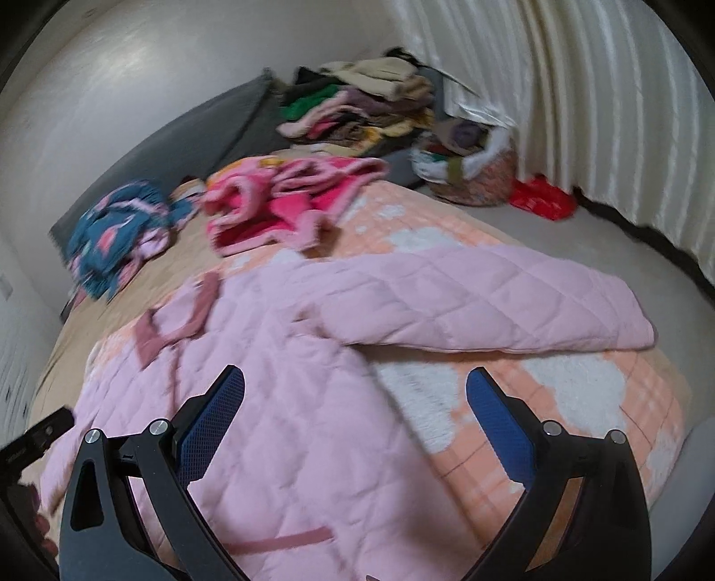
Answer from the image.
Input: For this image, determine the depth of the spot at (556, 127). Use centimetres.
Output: 83.0cm
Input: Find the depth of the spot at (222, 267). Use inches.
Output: 23.7in
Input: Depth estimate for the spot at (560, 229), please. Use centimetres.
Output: 100.7cm
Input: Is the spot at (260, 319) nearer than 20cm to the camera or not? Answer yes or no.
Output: no
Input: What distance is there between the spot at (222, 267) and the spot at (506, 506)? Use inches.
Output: 26.7in
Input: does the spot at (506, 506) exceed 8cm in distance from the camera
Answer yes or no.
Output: yes
